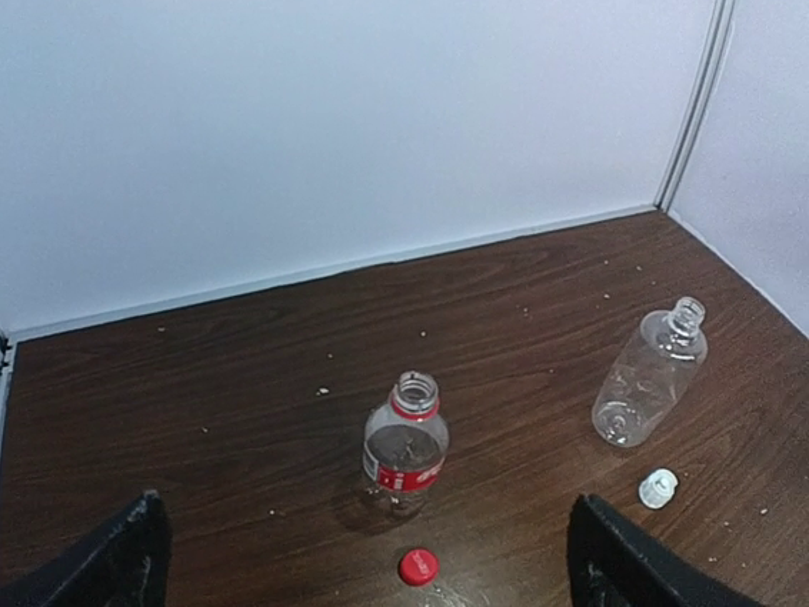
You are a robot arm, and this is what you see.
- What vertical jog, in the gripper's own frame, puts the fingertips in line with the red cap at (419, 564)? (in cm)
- Go 25.7 centimetres down.
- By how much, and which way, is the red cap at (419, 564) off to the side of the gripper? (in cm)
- My estimate is 4.1 centimetres right.
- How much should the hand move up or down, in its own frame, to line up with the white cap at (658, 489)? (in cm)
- It's 24.5 centimetres down in the gripper's frame.
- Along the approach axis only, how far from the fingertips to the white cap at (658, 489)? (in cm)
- 19.2 centimetres from the fingertips.
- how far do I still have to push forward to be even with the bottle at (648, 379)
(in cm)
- Around 24.2 centimetres to go.
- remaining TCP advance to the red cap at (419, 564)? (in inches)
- About 5.8 inches.
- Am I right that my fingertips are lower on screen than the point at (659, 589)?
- No.
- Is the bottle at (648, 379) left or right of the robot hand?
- Right.
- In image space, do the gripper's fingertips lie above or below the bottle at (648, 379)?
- In the picture, the gripper's fingertips are below the bottle at (648, 379).
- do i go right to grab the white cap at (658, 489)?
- Yes
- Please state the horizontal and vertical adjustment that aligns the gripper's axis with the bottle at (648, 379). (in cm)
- The gripper should go 25.0 centimetres right and 14.9 centimetres down.
